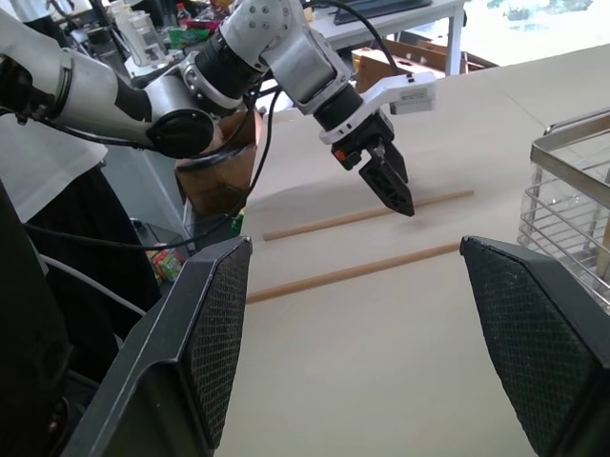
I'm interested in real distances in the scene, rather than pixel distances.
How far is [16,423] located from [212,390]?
0.957ft

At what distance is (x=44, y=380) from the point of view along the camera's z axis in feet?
0.95

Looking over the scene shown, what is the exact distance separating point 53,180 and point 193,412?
2.497 feet

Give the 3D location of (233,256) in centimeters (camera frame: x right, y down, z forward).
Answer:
(-1.5, 0.6, 8.5)

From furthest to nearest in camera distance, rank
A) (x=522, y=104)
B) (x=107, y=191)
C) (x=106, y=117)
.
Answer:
1. (x=107, y=191)
2. (x=522, y=104)
3. (x=106, y=117)

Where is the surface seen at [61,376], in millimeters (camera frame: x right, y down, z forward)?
(-198, 124, 310)

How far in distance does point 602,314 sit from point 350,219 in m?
0.35

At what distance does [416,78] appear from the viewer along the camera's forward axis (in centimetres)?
35.7

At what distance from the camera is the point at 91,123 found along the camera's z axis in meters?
0.34

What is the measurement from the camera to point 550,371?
64 millimetres

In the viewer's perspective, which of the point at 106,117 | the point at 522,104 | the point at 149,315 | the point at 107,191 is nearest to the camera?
the point at 149,315

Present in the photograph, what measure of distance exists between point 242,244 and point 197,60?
33.0 centimetres

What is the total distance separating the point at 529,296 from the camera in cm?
7.0

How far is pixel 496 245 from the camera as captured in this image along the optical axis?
87 mm

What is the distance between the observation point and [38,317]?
290 millimetres

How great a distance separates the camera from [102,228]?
80.5 centimetres

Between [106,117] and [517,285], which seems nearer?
[517,285]

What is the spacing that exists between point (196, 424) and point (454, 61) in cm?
160.0

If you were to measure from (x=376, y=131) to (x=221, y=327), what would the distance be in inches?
13.13

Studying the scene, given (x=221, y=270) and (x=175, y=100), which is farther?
(x=175, y=100)

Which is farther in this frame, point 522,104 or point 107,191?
point 107,191

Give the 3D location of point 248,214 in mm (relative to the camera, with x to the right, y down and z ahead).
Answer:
(-63, -17, 466)

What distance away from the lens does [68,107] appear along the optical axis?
31.9 centimetres
